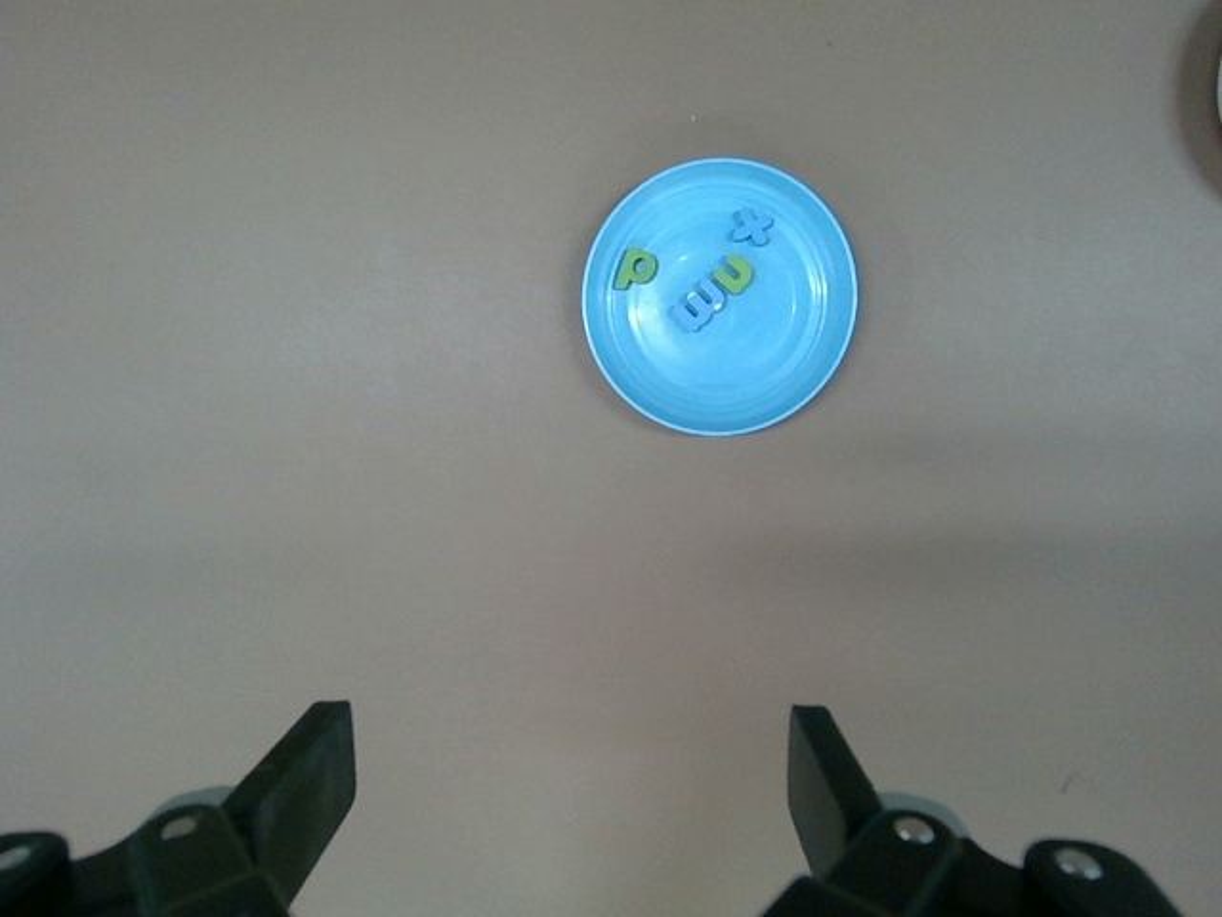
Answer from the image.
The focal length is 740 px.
**Grasp planning: width of the blue plate?
1) 7.9 inches
2) 0.8 inches
3) 3.6 inches
4) 1.7 inches**
1)

**Q: distance between the blue plate at 718,297 and the small green letter at 638,266?
1) 1.4 inches
2) 0.4 inches
3) 0.8 inches
4) 2.6 inches**
4)

**Work out how far the small green letter at 638,266 is from the camera's viewpoint.
1) 22.0 inches
2) 39.3 inches
3) 12.3 inches**
1)

**What depth does the camera see the blue plate at?
1) 22.0 inches
2) 31.5 inches**
1)

